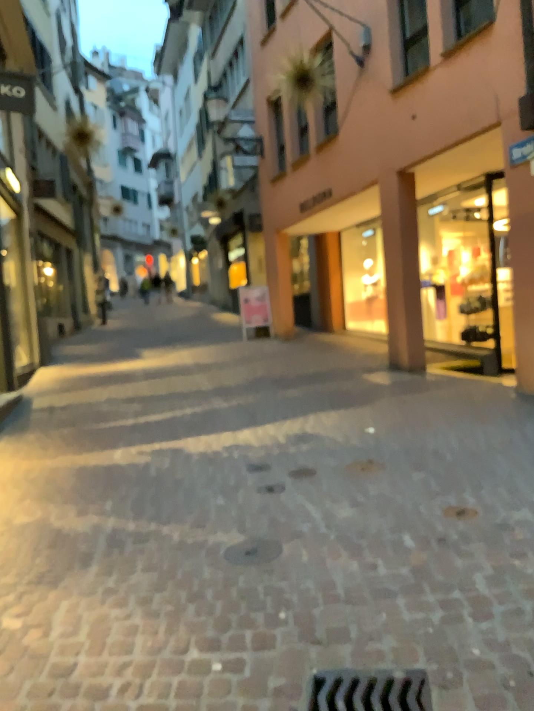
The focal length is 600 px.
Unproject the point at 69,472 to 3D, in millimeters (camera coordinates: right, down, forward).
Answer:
(-1395, 886, 4273)

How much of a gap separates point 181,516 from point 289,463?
1.06 m

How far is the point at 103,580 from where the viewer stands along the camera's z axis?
8.74 feet

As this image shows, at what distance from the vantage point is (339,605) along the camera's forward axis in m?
2.38

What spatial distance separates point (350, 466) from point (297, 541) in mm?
1181

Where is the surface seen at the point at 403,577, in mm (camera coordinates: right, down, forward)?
(584, 979, 2555)

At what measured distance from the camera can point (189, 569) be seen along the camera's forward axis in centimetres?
273

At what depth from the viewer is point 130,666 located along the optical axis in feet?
6.79

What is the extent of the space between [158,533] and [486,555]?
5.30 ft

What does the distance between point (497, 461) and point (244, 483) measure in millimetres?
1649

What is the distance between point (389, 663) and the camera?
6.60ft

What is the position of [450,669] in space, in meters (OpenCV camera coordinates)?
(0.60, 1.05, 1.95)

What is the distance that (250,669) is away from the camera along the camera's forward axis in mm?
2033

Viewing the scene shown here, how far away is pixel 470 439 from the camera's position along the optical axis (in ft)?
14.4

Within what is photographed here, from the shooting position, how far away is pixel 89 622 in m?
2.34

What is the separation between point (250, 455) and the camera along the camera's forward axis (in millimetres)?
4438
